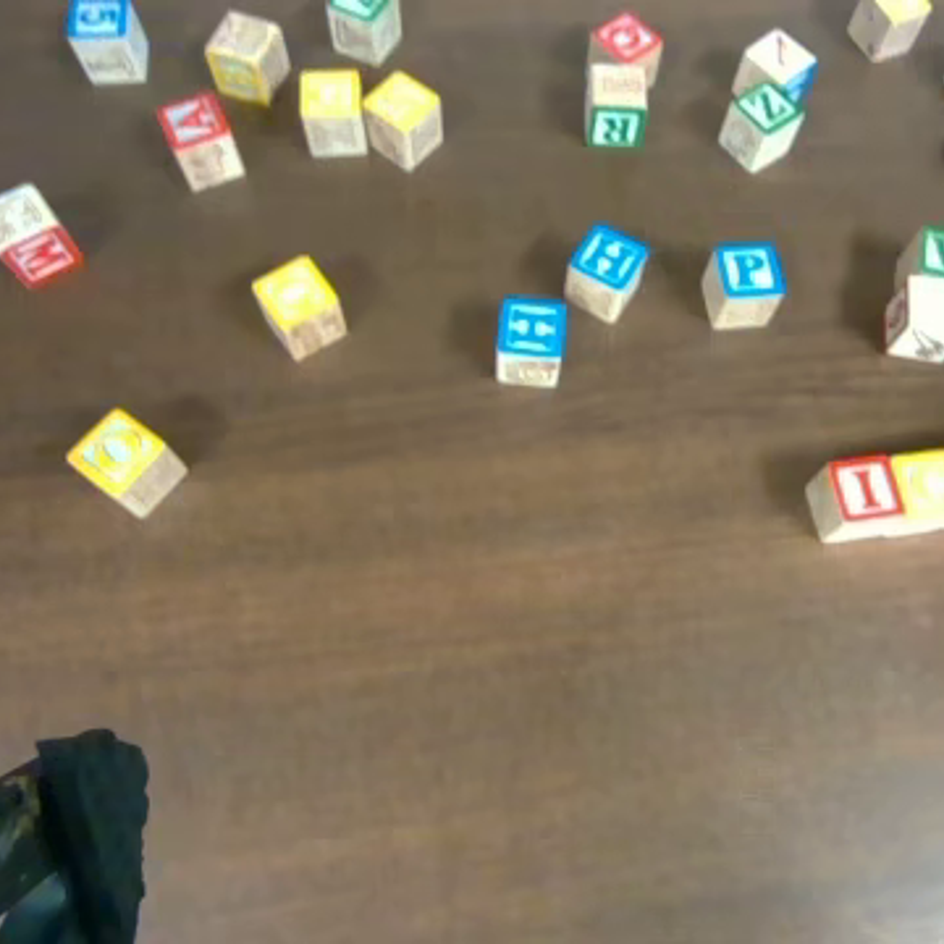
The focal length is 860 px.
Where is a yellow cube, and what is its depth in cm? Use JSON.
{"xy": [295, 292], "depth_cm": 39.6}
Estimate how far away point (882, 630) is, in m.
0.39
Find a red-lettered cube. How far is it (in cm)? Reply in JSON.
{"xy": [856, 499], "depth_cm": 38.0}
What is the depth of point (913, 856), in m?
0.36
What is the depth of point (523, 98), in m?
0.49
